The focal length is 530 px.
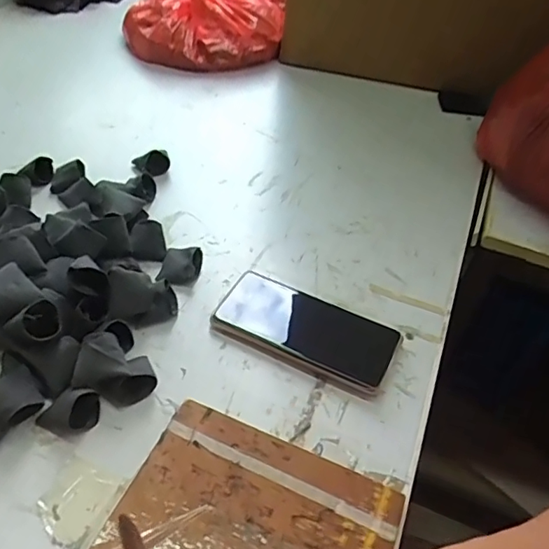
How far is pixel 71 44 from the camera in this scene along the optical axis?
88.1 cm

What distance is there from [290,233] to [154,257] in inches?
5.83

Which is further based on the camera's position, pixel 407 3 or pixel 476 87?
pixel 476 87

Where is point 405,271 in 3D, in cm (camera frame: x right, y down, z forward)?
(13.6, -0.3, 54.9)

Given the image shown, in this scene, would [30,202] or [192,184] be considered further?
[192,184]

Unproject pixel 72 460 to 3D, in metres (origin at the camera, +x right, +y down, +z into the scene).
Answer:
(-0.146, 0.134, 0.383)

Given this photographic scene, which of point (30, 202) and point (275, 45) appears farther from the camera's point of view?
point (275, 45)

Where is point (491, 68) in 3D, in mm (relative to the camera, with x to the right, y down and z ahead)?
(252, -238, 614)

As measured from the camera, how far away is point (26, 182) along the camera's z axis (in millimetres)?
577

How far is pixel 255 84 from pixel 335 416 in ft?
1.83

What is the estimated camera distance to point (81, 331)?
439 mm

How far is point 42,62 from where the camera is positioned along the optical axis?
823 mm

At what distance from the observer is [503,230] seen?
1.924ft

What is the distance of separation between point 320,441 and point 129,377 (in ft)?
0.51

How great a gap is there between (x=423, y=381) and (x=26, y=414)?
32.0 cm

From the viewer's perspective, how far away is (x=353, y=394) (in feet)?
1.45

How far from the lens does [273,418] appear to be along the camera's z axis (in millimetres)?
425

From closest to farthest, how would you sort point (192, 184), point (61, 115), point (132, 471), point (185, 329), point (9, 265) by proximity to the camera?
point (132, 471), point (9, 265), point (185, 329), point (192, 184), point (61, 115)

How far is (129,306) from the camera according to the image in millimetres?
458

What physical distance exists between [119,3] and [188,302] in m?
0.78

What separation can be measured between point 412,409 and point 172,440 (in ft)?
0.64

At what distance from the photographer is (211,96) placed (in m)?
0.77

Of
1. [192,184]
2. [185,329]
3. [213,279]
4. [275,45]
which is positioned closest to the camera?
[185,329]
